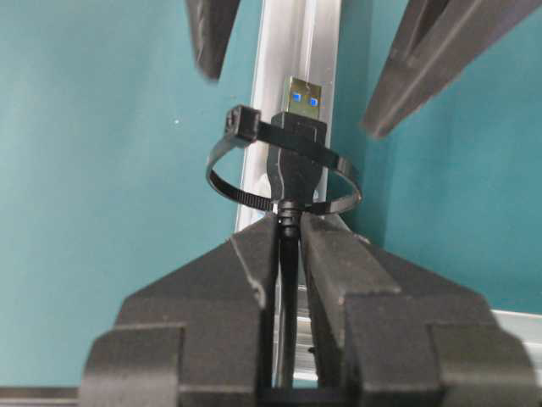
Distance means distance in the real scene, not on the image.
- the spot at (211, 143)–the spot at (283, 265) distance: 4 in
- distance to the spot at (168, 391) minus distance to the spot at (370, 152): -6 in
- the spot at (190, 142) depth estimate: 9 in
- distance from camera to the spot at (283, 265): 5 in
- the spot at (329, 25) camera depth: 9 in
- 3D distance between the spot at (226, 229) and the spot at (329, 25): 4 in
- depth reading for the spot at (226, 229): 9 in
